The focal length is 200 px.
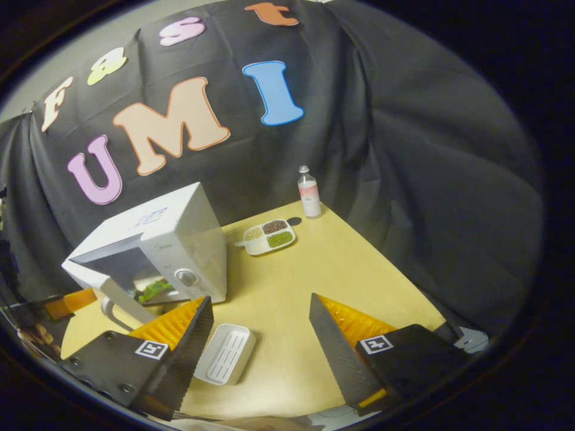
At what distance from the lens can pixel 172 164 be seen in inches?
21.69

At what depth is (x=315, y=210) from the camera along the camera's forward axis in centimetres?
62.2

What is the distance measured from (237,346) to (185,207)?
333 mm

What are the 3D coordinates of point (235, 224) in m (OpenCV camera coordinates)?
(-0.204, 0.038, 0.729)

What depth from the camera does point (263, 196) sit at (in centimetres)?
71.9

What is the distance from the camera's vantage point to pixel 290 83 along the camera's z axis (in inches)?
21.20

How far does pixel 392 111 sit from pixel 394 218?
22.45 inches

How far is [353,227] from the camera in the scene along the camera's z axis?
91.6 cm

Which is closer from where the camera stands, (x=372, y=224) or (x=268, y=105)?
(x=268, y=105)

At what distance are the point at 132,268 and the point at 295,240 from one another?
516 millimetres

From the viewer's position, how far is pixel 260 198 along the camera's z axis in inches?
28.25

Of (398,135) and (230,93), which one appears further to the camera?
(398,135)

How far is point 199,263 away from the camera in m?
0.319

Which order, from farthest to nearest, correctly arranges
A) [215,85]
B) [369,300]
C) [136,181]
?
1. [136,181]
2. [215,85]
3. [369,300]

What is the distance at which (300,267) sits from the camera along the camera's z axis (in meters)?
0.455

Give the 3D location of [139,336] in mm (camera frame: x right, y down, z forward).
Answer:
(-76, 76, 59)

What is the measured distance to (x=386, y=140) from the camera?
2.247 feet

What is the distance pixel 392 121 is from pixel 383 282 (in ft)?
2.227

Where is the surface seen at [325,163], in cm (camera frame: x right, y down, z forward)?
(15.7, -23.3, 73.1)

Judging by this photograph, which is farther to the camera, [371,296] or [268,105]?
[268,105]

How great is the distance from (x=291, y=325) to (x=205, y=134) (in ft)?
2.149

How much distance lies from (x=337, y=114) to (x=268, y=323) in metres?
0.806

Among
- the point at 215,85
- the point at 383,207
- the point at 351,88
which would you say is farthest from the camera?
the point at 383,207
